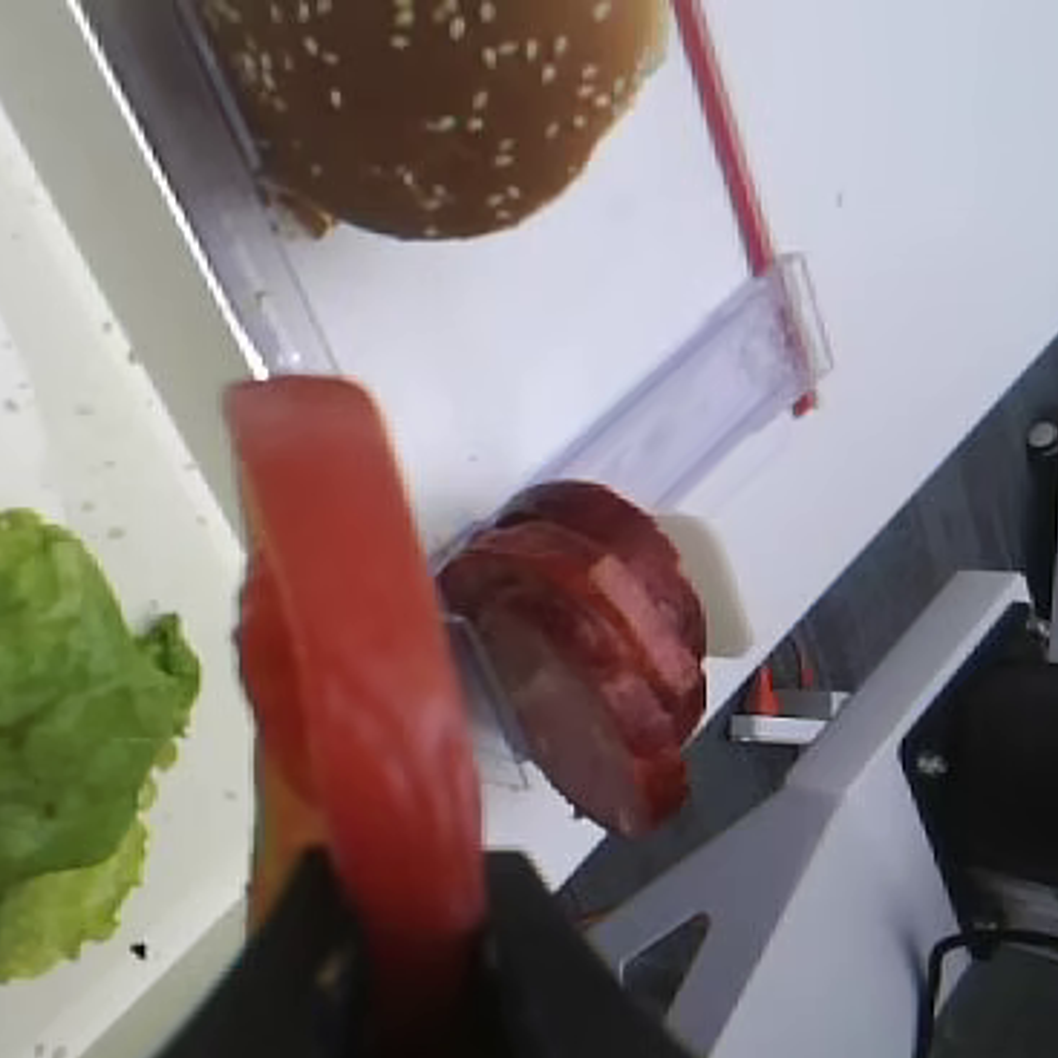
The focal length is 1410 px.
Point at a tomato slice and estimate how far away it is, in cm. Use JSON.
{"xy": [341, 641], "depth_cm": 10.5}
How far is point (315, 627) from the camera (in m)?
0.11
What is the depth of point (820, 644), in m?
1.85
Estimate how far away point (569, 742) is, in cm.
29.1
